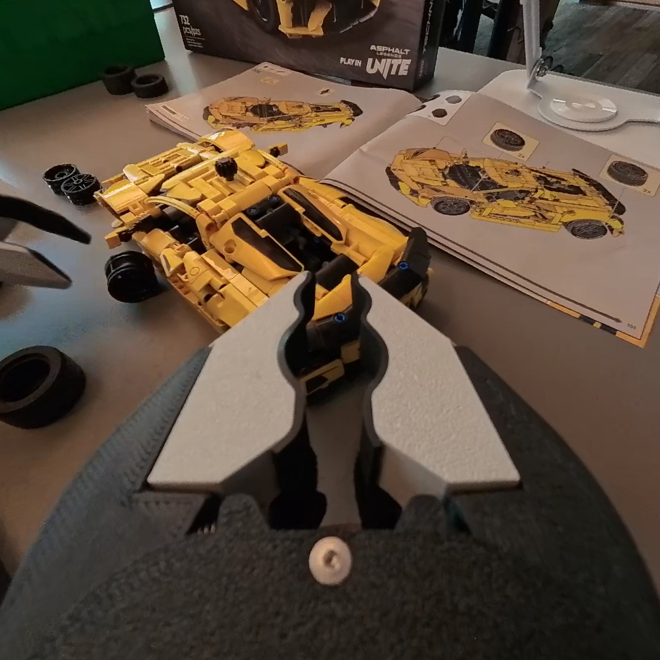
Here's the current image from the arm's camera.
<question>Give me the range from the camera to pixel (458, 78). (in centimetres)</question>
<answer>44.0 centimetres</answer>
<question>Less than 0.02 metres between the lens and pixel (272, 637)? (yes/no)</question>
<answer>no</answer>
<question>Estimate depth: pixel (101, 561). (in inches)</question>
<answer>2.2 inches</answer>
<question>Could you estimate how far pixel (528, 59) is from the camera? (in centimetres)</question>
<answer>37.1 centimetres</answer>
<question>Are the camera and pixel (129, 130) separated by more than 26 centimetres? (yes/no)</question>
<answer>yes</answer>
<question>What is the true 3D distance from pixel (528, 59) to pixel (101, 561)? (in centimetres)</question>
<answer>51.9 centimetres</answer>
